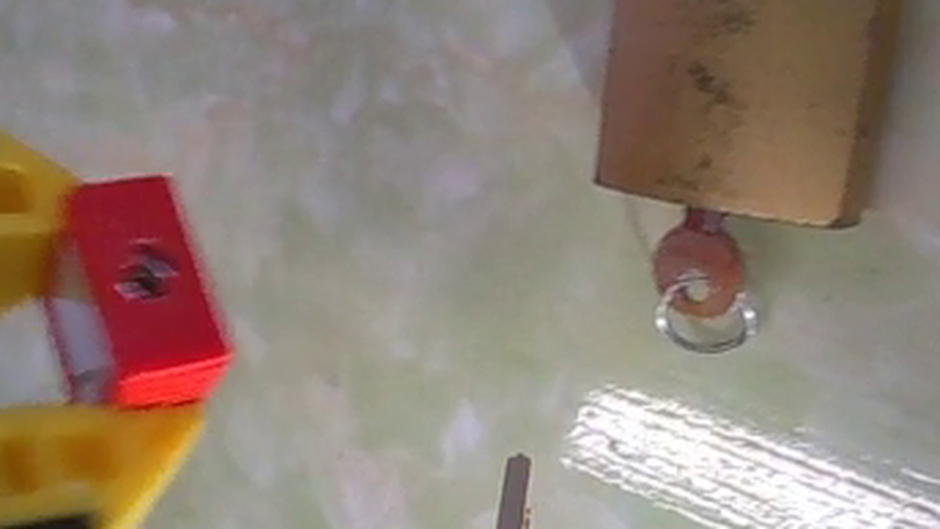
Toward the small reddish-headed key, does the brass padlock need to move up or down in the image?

down

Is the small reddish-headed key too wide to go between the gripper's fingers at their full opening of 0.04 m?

No

